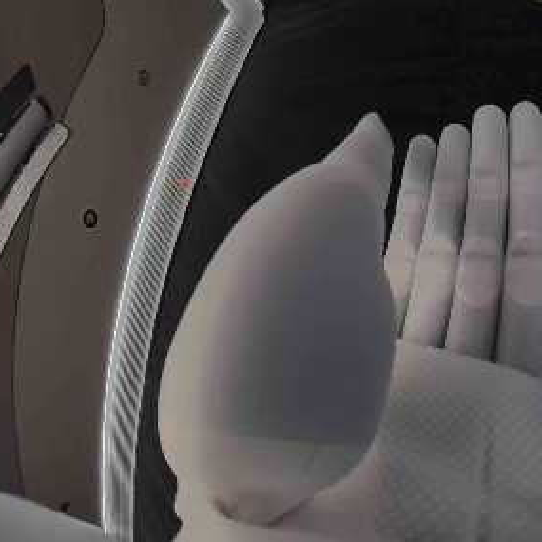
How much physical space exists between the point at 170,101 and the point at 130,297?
794 millimetres

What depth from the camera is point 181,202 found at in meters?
1.321

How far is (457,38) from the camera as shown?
20.38 inches

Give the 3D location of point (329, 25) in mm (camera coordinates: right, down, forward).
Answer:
(216, -872, 914)

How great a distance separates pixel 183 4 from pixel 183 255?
39.90 inches

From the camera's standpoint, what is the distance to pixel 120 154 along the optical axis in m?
1.100

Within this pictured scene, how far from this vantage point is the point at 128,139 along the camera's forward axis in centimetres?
110.1

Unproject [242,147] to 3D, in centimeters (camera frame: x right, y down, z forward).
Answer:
(-14.5, -44.4, 114.3)

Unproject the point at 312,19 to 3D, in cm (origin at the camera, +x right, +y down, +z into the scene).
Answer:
(14.7, -96.5, 99.7)

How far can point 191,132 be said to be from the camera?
125.2cm

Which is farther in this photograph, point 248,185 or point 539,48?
point 248,185

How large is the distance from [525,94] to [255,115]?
1081 millimetres

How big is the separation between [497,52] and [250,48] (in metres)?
1.292

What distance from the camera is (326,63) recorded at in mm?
889

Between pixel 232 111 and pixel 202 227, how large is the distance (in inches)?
19.90

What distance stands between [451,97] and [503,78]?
16.7cm

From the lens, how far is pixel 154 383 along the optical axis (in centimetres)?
132.5

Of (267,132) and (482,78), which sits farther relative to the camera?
(267,132)

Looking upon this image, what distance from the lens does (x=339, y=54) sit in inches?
33.38

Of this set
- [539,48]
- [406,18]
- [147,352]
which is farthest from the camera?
[147,352]

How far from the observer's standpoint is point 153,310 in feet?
4.464

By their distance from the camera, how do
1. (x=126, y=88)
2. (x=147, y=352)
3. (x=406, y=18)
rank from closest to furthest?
(x=406, y=18), (x=126, y=88), (x=147, y=352)
